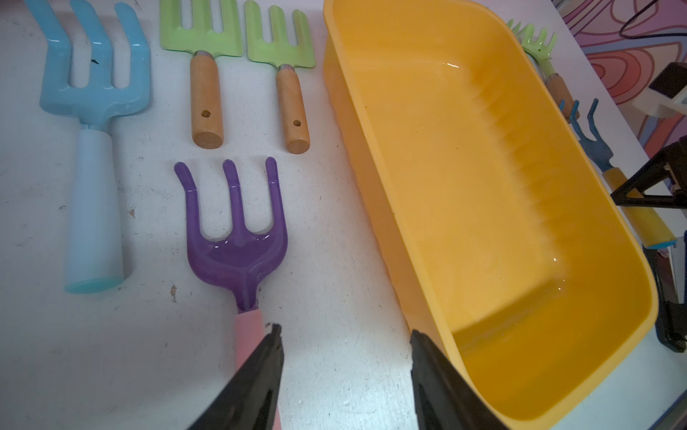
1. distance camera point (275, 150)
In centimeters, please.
22.2cm
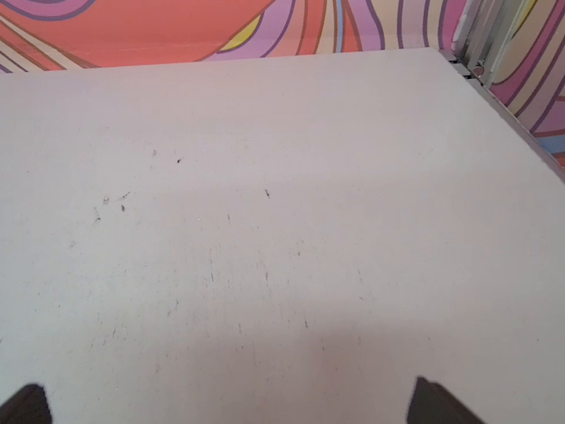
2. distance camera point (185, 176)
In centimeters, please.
26.3cm
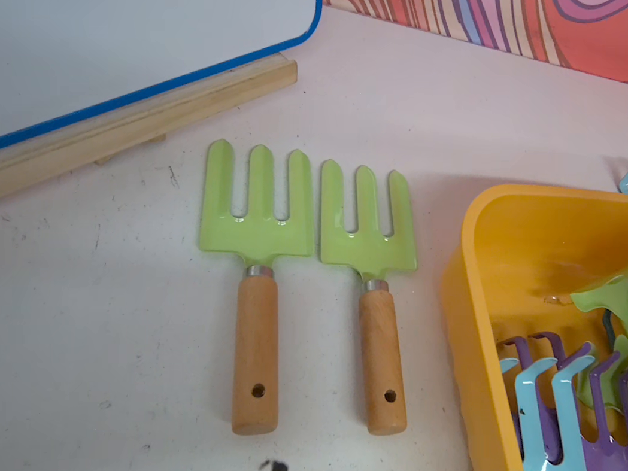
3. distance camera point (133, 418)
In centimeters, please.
21.5cm
